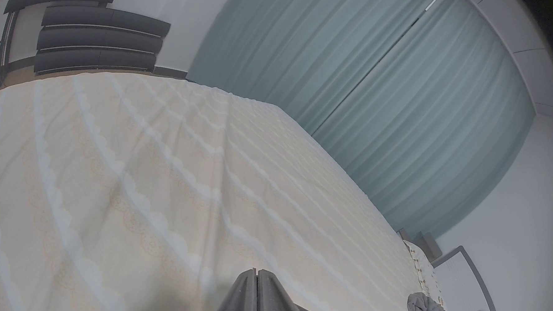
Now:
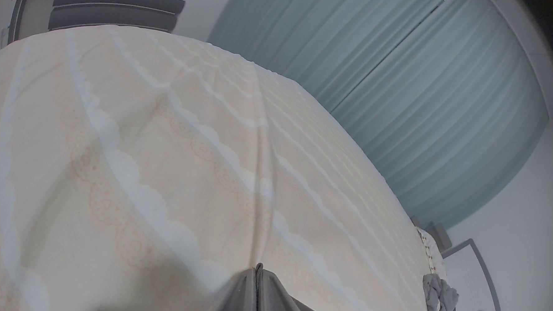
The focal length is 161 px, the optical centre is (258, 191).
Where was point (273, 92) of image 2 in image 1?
[244, 133]
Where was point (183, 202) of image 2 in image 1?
[137, 300]
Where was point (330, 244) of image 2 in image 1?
hidden
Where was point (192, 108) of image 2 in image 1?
[145, 191]
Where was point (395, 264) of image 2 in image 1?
[368, 301]
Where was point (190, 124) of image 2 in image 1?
[142, 215]
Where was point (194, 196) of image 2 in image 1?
[146, 292]
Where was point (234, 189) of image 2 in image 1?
[180, 279]
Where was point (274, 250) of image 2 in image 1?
out of view
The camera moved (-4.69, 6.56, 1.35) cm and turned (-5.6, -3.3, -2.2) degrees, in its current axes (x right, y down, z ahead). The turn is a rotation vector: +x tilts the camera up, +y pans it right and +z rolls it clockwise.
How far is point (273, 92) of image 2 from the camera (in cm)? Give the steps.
In image 1: (244, 133)
Lens distortion: too large to triangulate
Depth by eye ≈ 38.1 cm
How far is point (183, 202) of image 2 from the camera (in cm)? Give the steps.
In image 1: (137, 300)
Lens distortion: too large to triangulate
Depth by eye ≈ 9.2 cm
